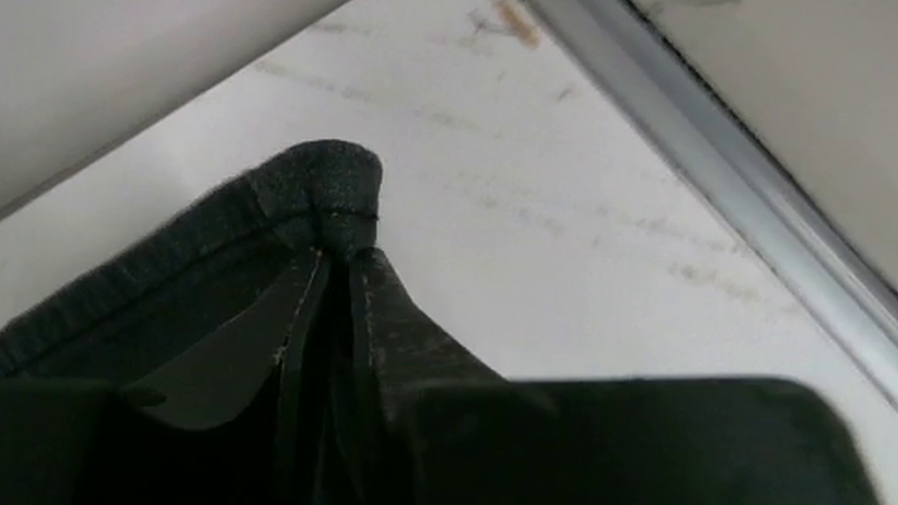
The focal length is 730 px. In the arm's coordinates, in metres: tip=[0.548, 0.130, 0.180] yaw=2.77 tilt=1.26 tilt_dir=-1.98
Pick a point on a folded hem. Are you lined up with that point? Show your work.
Folded hem: at (310, 179)
Where the gripper would land if lowered straight down: (338, 258)
Gap right in the image ≈ -0.007 m
Gap up in the image ≈ 0.012 m
Image right, in the arm's axes = (cos(yaw), sin(yaw)) = (cos(2.77), sin(2.77)) = (-0.932, 0.363)
Image up, in the arm's axes = (-sin(yaw), cos(yaw)) = (-0.363, -0.932)
Move = gap right · image right + gap up · image up = -0.007 · (-0.932, 0.363) + 0.012 · (-0.363, -0.932) = (0.002, -0.014) m
Target = tip + move = (0.548, 0.130) + (0.002, -0.014) = (0.550, 0.116) m
Distance to move = √(0.002² + (-0.014)²) = 0.014 m
Lined up (within 0.02 m)? 0.014 < 0.02, so yes
